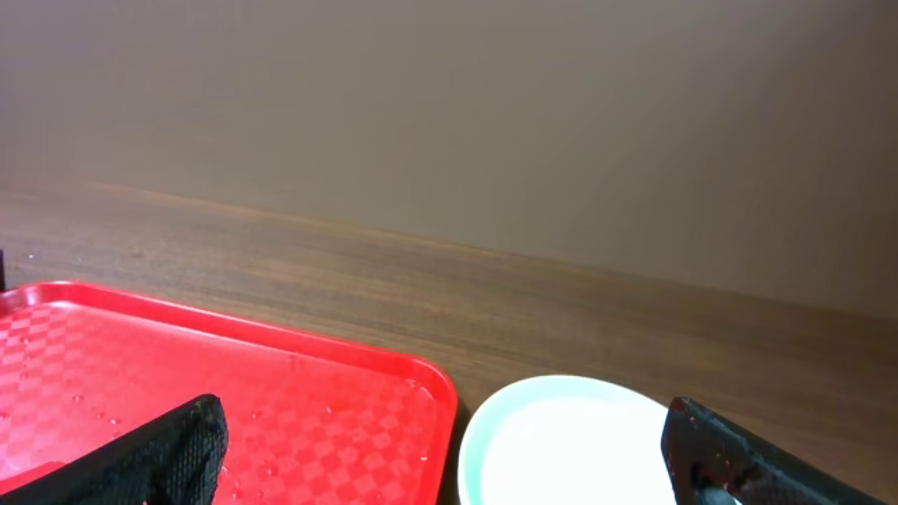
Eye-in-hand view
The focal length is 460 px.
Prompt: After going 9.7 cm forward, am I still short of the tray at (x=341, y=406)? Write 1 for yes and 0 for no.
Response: 1

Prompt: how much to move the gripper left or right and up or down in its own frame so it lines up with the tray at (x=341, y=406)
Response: 7.8 cm left, then 17.4 cm down.

